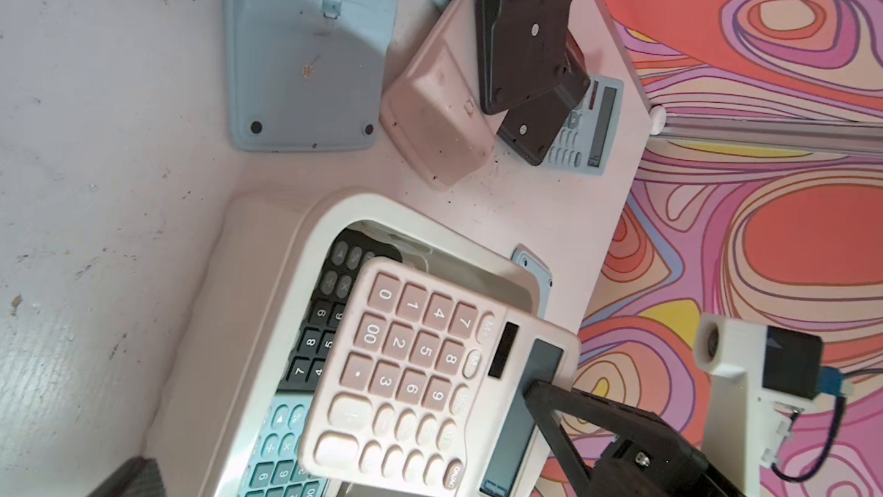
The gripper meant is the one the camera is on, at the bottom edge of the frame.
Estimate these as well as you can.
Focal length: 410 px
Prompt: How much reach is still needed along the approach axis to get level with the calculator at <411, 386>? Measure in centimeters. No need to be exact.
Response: 11 centimeters

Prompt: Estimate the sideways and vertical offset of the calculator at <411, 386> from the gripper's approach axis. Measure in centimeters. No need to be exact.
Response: right 1 centimeter; down 8 centimeters

